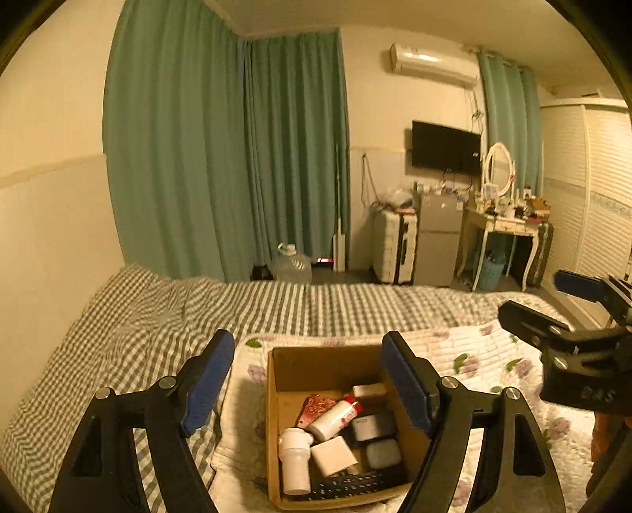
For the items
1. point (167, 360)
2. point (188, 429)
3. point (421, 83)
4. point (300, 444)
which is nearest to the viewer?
point (188, 429)

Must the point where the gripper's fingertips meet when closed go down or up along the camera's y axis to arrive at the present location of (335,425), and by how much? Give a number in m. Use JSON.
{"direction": "down", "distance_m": 0.177}

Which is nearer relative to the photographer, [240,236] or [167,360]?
[167,360]

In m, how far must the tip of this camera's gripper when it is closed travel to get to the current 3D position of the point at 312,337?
0.334

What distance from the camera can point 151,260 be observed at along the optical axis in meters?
0.961

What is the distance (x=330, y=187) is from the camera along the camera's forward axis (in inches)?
81.99

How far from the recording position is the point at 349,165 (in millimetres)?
1946

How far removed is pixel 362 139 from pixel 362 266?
1189 millimetres

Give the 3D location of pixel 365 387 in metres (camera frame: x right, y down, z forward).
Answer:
(0.091, 0.182, 0.339)

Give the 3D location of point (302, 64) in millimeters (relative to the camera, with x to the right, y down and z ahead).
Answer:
(-34, -1855, 1609)

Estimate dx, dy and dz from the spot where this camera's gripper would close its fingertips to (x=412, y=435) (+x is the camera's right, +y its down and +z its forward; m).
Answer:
(0.136, 0.178, 0.107)

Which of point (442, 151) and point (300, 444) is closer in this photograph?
point (300, 444)

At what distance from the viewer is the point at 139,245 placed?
2.856 feet

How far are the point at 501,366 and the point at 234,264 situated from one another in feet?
5.712

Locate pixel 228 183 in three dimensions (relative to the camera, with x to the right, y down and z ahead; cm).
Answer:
(-57.4, -63.4, 163.5)

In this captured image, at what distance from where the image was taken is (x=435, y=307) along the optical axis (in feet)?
1.697

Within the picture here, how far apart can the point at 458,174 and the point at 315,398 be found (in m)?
2.253

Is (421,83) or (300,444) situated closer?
(300,444)

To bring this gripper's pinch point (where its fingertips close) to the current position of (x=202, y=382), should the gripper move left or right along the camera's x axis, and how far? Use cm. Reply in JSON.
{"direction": "left", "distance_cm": 4.0}

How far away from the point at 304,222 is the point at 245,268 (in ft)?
2.277

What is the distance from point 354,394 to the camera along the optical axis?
13.00 inches

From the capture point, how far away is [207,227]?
137.3cm

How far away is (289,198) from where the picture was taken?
2153 millimetres

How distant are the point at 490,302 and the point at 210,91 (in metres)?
1.828

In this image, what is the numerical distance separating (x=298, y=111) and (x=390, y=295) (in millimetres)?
1950

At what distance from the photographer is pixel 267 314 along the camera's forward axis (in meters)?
0.517

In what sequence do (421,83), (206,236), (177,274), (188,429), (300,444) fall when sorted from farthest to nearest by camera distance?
(421,83) > (206,236) > (177,274) > (300,444) > (188,429)
